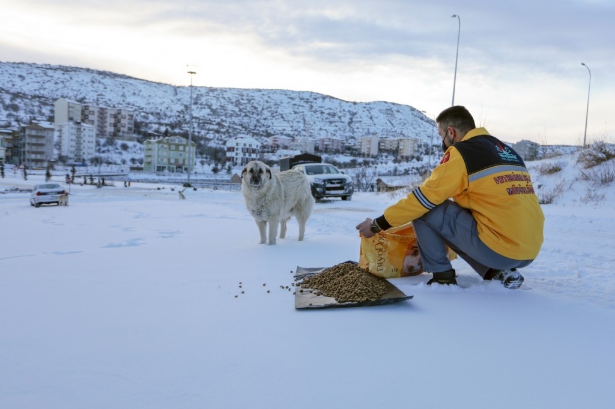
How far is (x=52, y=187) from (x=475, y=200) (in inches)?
859

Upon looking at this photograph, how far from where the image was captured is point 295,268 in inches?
163

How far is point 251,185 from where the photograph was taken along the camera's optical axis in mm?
5871

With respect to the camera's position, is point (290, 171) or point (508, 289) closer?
point (508, 289)

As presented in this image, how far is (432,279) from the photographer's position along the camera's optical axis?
3.21 meters

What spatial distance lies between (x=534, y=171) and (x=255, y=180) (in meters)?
15.0

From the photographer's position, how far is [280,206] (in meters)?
6.16

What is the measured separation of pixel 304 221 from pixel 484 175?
416 centimetres

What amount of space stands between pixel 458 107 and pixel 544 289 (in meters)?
1.64

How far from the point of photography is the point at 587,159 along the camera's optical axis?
14531 millimetres

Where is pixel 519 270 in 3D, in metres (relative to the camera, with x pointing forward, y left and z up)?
(4.07, -2.13, -0.67)

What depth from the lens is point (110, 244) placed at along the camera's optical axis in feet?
18.6

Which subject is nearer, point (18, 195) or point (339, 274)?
point (339, 274)

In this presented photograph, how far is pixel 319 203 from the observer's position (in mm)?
15977

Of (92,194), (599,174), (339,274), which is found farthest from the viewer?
(92,194)

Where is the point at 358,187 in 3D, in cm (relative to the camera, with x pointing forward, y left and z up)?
(2955, -371, 125)

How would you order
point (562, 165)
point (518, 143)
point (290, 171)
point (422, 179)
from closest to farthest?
point (290, 171) → point (562, 165) → point (422, 179) → point (518, 143)

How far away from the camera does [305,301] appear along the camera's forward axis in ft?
9.23

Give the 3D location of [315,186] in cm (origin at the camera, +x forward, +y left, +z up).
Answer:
(1648, -31, 72)

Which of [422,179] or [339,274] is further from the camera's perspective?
[422,179]

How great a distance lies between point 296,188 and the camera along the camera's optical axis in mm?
6664

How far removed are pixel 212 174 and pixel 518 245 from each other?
79782 millimetres

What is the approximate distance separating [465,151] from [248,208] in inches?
152
